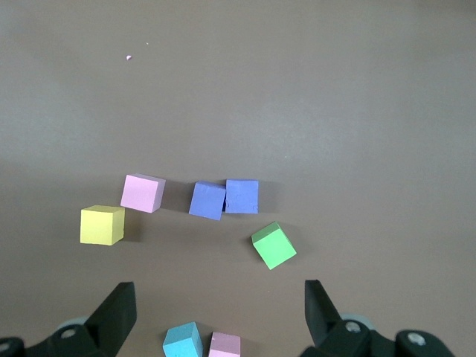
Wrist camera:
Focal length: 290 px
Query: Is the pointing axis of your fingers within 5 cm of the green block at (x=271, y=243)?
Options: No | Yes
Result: No
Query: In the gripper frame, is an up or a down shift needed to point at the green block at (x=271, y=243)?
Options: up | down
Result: down
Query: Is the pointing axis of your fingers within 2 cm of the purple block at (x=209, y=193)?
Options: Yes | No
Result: No
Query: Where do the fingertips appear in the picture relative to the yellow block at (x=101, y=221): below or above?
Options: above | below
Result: below
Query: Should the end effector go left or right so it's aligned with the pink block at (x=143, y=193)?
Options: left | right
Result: left
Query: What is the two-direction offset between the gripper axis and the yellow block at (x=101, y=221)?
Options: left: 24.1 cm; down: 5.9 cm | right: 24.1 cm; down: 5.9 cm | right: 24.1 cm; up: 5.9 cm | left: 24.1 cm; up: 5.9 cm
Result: left: 24.1 cm; down: 5.9 cm
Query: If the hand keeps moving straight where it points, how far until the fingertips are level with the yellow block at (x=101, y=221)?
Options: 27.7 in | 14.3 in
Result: 14.3 in
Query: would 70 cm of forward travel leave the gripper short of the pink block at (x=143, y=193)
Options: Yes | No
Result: No
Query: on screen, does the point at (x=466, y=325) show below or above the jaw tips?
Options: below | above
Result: below
